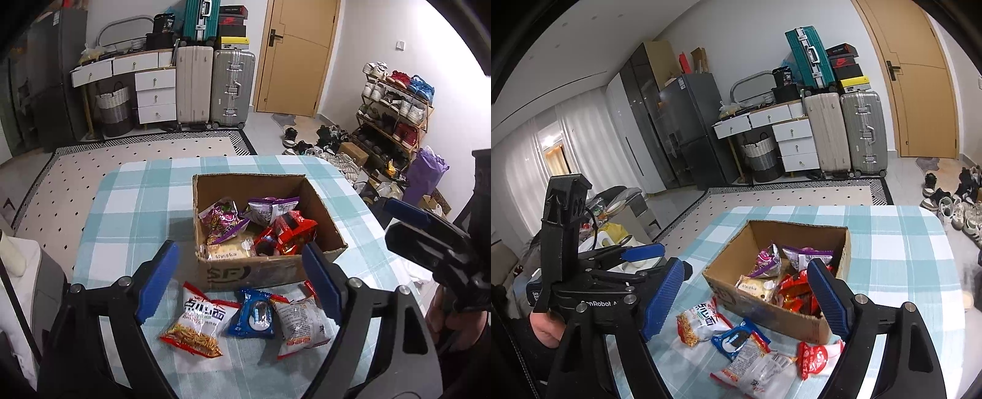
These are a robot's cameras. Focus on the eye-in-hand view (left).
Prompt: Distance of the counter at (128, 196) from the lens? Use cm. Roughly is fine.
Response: The depth is 43 centimetres.

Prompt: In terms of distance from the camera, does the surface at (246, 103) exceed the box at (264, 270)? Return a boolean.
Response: True

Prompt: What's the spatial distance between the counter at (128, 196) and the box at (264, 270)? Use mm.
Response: Somewhere around 380 millimetres.

